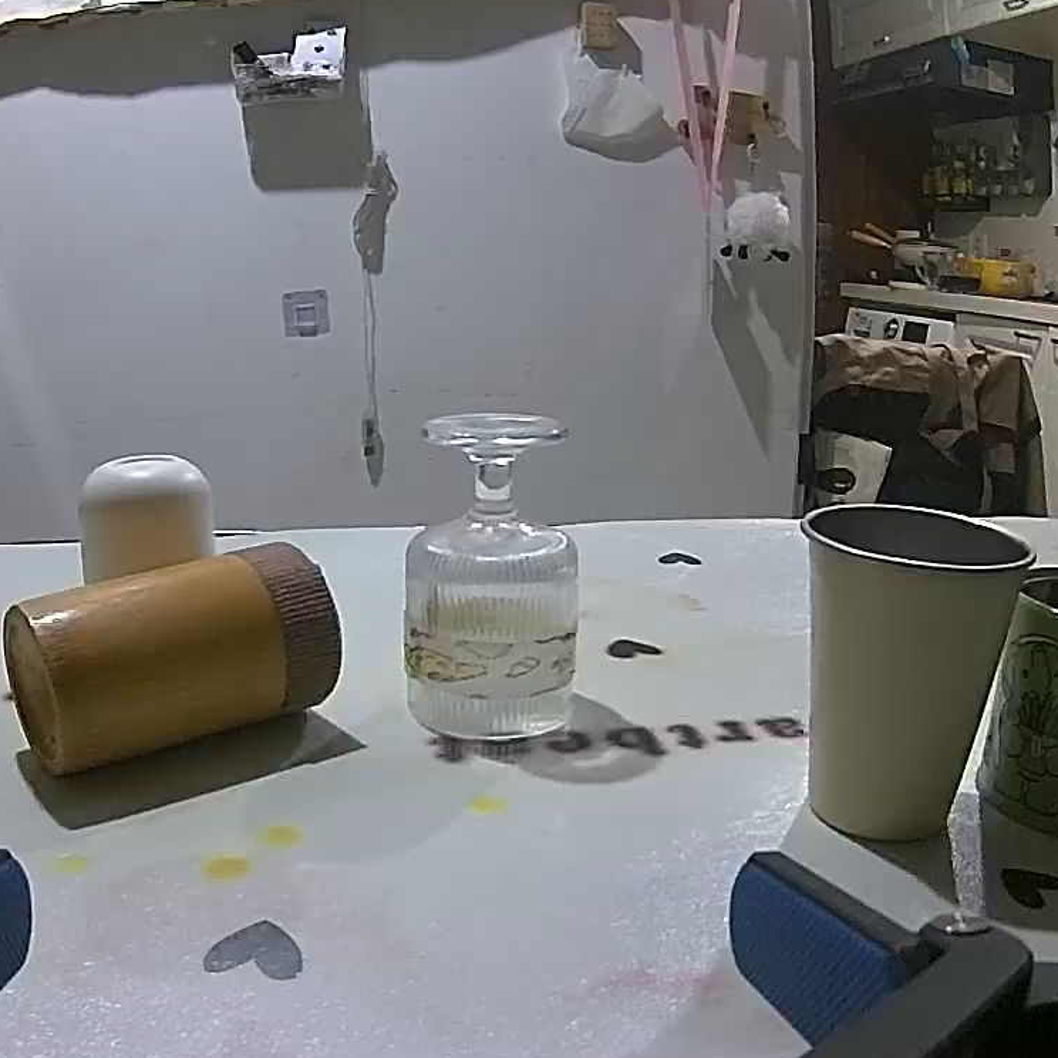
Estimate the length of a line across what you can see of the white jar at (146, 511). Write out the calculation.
Actual size ≈ 5.9 cm
Endpoints: (80, 525), (211, 499)
Size in the image = sqrt((211 - 80)^2 + (525 - 499)^2) = 134 px
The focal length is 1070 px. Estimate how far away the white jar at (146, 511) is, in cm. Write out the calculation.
Distance = focal length * actual size / size in the image = 1070 * 5.9 / 134 = 47.1 cm
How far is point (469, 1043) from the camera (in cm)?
25.3
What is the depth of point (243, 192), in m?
1.213
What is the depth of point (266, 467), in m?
1.319
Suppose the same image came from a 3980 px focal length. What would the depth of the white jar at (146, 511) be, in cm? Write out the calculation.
Distance = focal length * actual size / size in the image = 3980 * 5.9 / 134 = 175.2 cm
